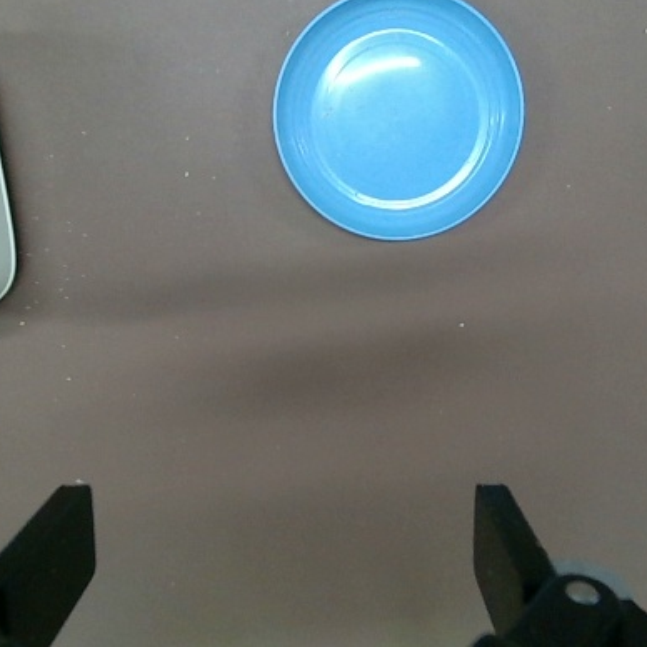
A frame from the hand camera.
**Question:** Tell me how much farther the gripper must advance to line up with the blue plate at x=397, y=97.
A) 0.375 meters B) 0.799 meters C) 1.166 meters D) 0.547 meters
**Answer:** A

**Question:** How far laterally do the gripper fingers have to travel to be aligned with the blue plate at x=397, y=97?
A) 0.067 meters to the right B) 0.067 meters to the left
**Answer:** A

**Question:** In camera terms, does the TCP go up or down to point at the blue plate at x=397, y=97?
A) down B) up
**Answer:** B

